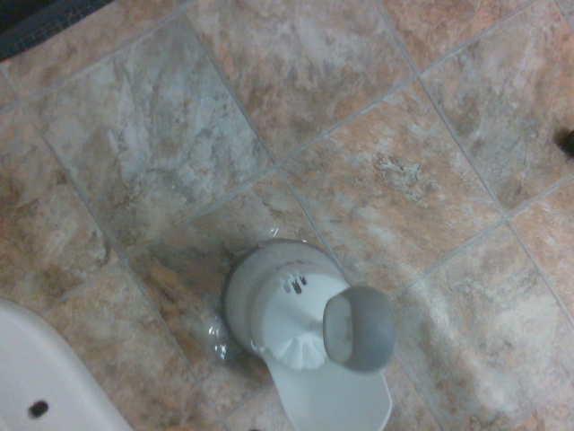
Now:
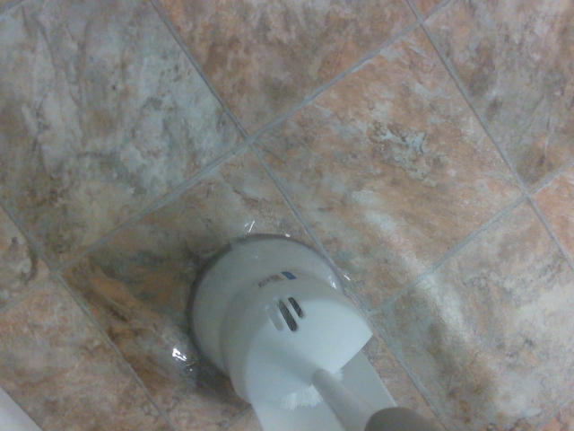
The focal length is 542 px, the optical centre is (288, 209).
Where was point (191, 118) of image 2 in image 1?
[233, 146]
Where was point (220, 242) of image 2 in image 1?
[250, 244]
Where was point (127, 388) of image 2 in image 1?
[171, 357]
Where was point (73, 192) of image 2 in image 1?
[141, 199]
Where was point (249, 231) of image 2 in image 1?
[274, 236]
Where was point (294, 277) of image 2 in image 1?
[304, 262]
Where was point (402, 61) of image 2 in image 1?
[401, 106]
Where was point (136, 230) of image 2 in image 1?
[186, 230]
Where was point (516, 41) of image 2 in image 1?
[497, 92]
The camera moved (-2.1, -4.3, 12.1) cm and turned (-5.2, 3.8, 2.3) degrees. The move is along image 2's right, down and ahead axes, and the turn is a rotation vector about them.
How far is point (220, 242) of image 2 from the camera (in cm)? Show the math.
Match in image 1: (250, 244)
Lens distortion: small
Without the rotation = (250, 244) rotated by (5.2, -3.8, -2.3) degrees = (214, 197)
Disparity in y = 197 - 242 = -45 px
Pixels from centre = 197 - 209 = -12 px
Depth = (focal length · move down - pixels from centre · move ahead) / disparity = (542 · (-4.3) - (-12) · 12.1) / (-45) = (-2330.6 - (-145.2)) / (-45) = -2185.4 / (-45) = 48.6 cm
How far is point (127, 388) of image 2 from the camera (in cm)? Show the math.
Match in image 1: (171, 357)
Lens distortion: small
Without the rotation = (171, 357) rotated by (5.2, -3.8, -2.3) degrees = (141, 312)
Disparity in y = 312 - 388 = -76 px
Pixels from centre = 312 - 209 = 103 px
Depth = (focal length · move down - pixels from centre · move ahead) / disparity = (542 · (-4.3) - 103 · 12.1) / (-76) = (-2330.6 - 1246.3) / (-76) = -3576.9 / (-76) = 47.1 cm
